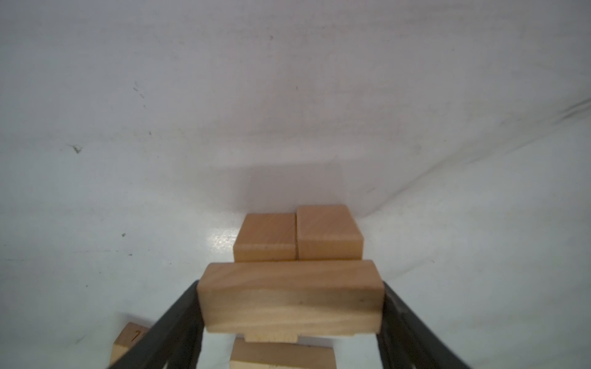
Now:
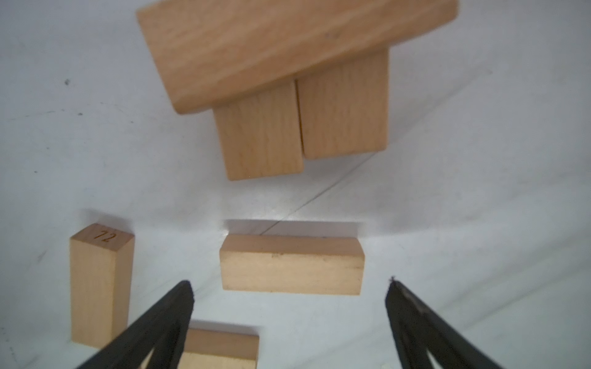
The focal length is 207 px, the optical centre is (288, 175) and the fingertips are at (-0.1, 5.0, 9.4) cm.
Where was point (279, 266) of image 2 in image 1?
out of view
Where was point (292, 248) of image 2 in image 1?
[284, 359]
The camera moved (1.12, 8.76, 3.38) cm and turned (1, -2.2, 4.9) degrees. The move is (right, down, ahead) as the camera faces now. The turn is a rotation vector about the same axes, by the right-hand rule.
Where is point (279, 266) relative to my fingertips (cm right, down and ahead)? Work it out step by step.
In image 1: out of view, so can't triangulate
Depth by eye: about 10.8 cm
Right of the camera: about -0.5 cm
Down from the camera: about 4.4 cm
From the fingertips = (right, down, depth) - fingertips = (-0.5, 4.4, 10.8) - (-0.1, 5.0, 9.4) = (-0.4, -0.6, 1.4) cm
Between the fingers? maybe
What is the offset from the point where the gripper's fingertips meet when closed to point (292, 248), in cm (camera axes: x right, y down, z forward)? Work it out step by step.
In image 1: (284, 359)
Lens distortion: small, but non-square pixels can throw off triangulation
Depth by eye: about 11.0 cm
Right of the camera: about 0.2 cm
Down from the camera: about 3.7 cm
From the fingertips = (right, down, depth) - fingertips = (0.2, 3.7, 11.0) - (-0.1, 5.0, 9.4) = (0.3, -1.3, 1.6) cm
Between the fingers? no
